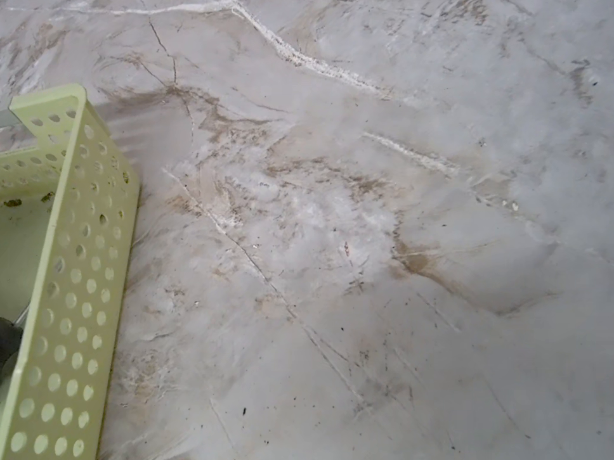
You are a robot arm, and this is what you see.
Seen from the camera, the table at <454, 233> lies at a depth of twenty-six centimetres.
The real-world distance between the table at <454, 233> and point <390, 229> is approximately four centimetres.
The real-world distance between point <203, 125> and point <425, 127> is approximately seventeen centimetres.
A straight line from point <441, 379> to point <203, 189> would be twenty centimetres long.
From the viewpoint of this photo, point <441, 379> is twenty-three centimetres away.
